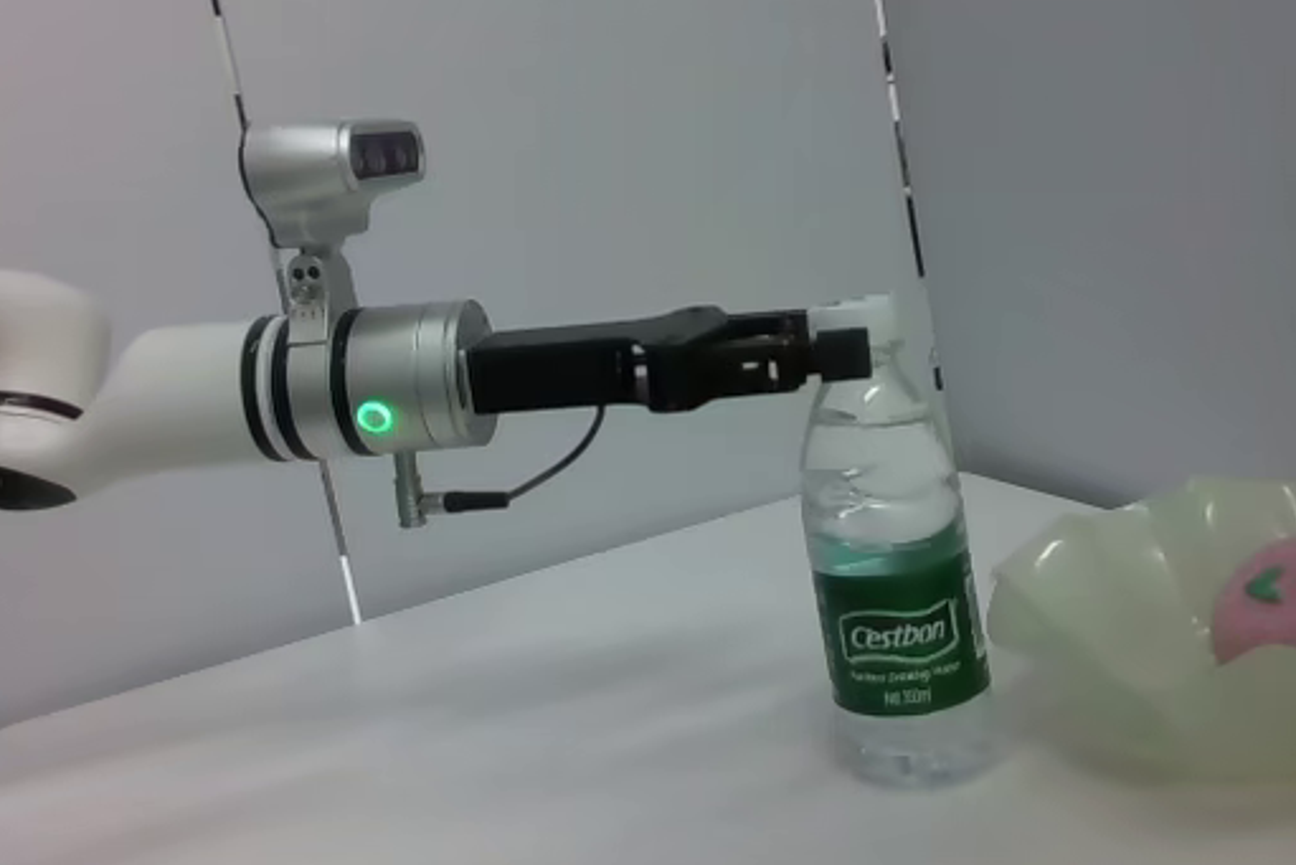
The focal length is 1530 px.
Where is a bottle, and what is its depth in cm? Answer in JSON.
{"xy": [881, 503], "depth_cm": 54.6}
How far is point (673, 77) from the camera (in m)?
0.949
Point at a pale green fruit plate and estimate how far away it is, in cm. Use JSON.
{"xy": [1107, 597], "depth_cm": 63.6}
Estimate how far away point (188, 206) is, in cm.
86.3
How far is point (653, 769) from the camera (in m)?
0.625
